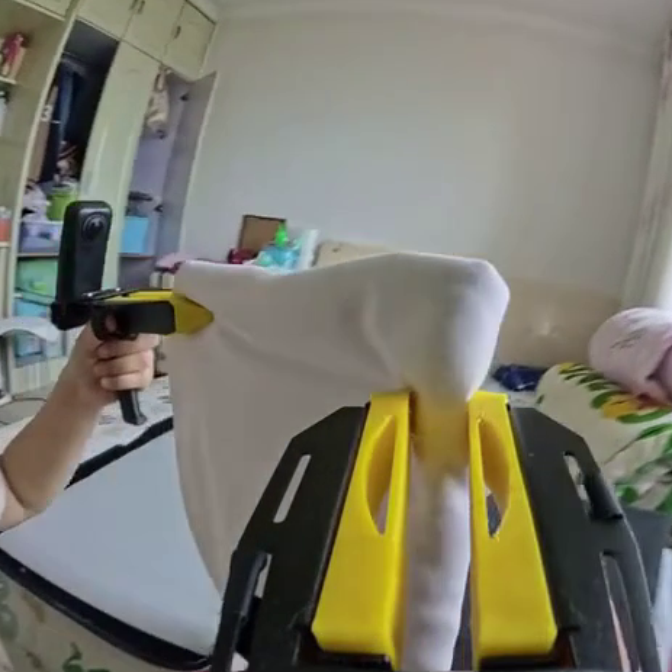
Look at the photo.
Looking at this photo, is the point at 434,71 or the point at 163,132 farther from where the picture was taken?
=> the point at 163,132
Is the point at 362,116 located more distant from the camera compared to the point at 246,581? Return a boolean.
=> true
The point at 199,652 vs the point at 354,73, which is nearer the lens?
=> the point at 199,652
What's the as-the-crow-flies distance from the point at 434,71 to the point at 199,652?
=> 3.5 m
What is the distance between the point at 163,132 and the point at 362,116, measured point to point?
=> 1.8 m
